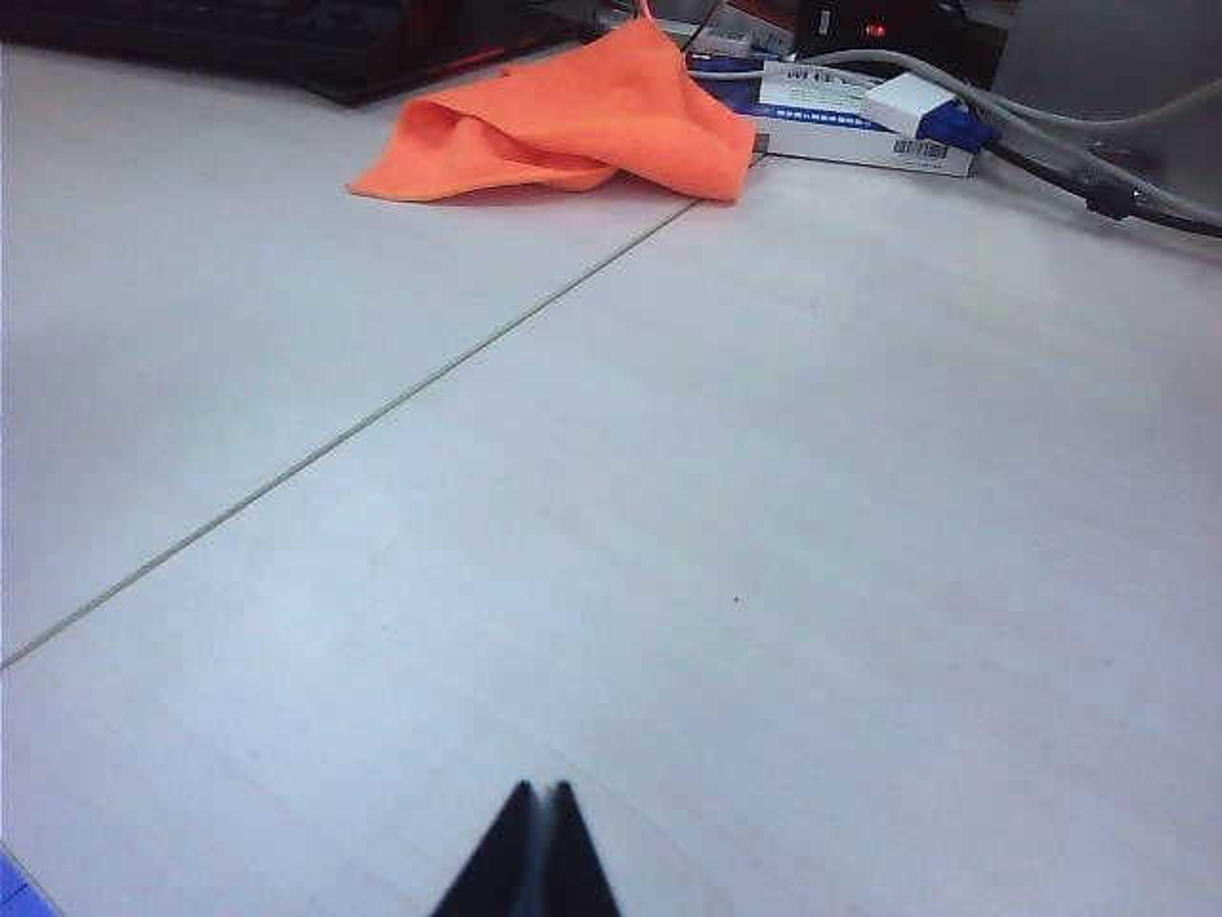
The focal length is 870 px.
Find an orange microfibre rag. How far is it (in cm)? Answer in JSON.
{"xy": [608, 106], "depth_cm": 50.1}
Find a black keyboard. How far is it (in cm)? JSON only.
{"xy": [354, 48], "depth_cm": 54.3}
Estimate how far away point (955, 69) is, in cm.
56.4
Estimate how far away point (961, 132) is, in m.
0.51
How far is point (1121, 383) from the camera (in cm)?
39.1
